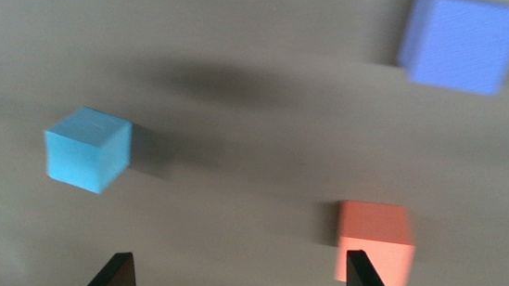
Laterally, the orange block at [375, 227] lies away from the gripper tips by 4.8 inches right.
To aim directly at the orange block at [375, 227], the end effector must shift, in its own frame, down.
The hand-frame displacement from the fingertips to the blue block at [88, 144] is 6.4 inches left, 0.8 inches up and 7.8 inches forward.
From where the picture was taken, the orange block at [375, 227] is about 13.9 inches away.
